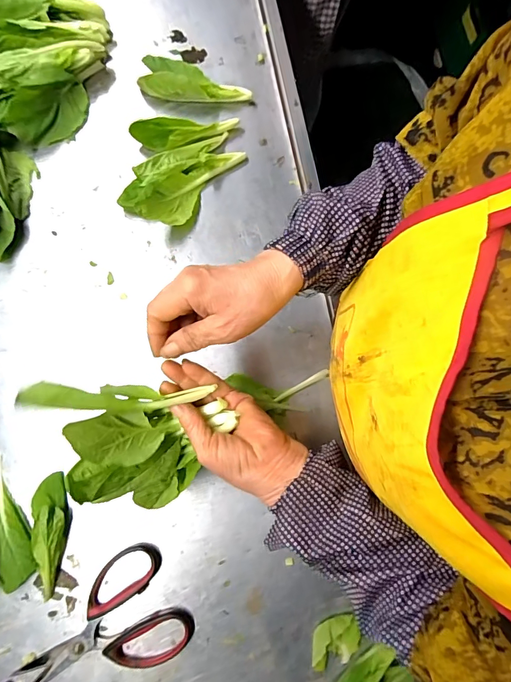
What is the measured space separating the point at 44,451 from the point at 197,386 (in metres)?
0.236

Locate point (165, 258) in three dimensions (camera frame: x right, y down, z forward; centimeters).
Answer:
(-11.7, -10.7, 51.6)

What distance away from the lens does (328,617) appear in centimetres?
42.5

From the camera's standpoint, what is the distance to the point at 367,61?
150.4cm

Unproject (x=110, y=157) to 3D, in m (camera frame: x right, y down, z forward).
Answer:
(-0.201, -0.254, 0.552)

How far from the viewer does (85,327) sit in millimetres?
495

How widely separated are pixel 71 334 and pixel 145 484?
228mm

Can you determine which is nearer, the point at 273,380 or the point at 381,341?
the point at 381,341

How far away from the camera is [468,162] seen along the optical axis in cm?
21.0

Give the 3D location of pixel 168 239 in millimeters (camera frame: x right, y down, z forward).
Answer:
(-115, -133, 522)

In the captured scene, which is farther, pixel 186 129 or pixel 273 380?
pixel 186 129

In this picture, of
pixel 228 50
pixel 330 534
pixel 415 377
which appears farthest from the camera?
pixel 228 50

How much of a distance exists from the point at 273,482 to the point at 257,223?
0.335 meters

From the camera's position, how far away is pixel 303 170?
0.529 metres

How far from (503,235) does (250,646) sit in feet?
1.521

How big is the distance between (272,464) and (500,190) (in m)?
0.259

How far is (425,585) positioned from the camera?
290 millimetres

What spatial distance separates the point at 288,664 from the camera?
1.367ft

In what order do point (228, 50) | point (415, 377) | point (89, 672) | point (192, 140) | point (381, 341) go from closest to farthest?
1. point (415, 377)
2. point (381, 341)
3. point (89, 672)
4. point (192, 140)
5. point (228, 50)

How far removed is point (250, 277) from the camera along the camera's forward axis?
0.317m

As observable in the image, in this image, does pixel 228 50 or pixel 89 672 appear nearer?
pixel 89 672

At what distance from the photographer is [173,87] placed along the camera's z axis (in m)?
0.541

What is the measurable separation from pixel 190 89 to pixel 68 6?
200 millimetres
